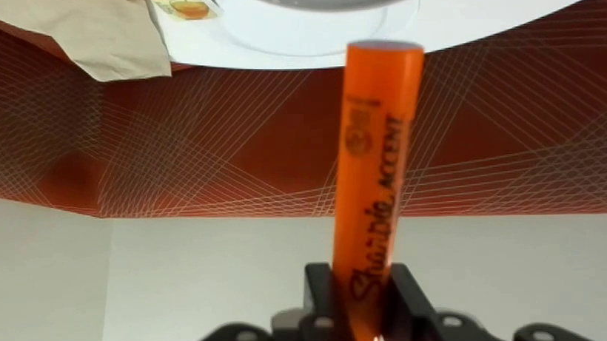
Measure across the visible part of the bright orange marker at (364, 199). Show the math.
Physical size: about 1.7 cm
Edge pixels: (336, 195), (399, 204)
Apparent size = sqrt((399 - 336)^2 + (204 - 195)^2) = 64 px
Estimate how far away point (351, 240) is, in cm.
14.9
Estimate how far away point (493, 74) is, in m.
0.995
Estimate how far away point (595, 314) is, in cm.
112.0
